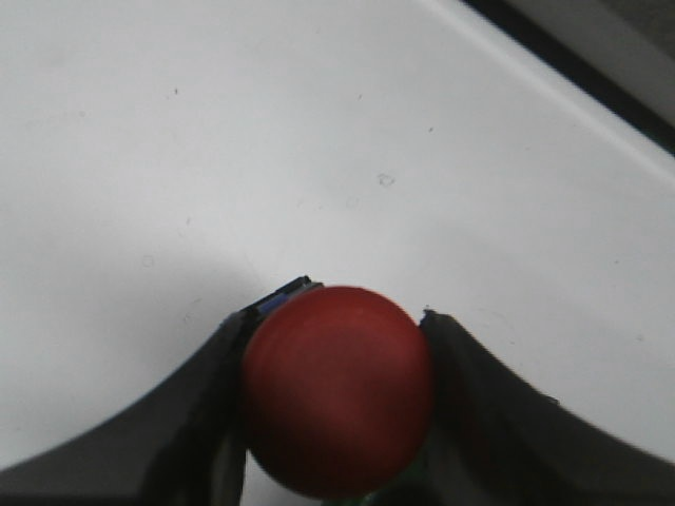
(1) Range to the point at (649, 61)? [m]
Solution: Its depth is about 0.284 metres.
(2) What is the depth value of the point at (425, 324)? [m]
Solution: That's 0.104 metres.
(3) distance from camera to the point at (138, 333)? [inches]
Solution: Somewhere near 9.3 inches.
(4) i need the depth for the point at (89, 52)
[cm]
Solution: 24.5 centimetres.
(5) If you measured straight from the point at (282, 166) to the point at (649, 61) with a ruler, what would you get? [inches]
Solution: Roughly 8.1 inches.
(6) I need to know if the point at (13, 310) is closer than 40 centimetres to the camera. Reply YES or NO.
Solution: YES
